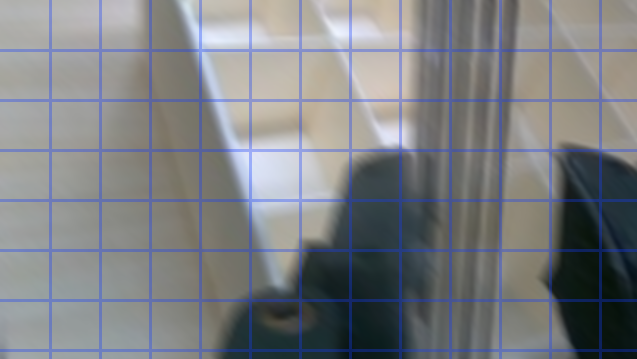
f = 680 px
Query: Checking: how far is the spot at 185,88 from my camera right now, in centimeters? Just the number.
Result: 21.2
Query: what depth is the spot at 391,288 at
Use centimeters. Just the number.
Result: 7.4
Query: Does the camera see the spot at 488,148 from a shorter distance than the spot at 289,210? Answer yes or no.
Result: Yes
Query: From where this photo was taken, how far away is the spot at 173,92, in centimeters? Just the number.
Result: 23.2
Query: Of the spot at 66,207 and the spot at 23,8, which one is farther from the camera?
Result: spot at 23,8
